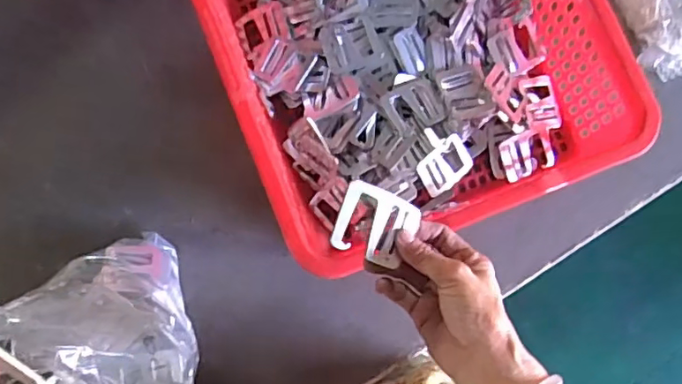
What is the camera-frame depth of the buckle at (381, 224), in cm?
41.7
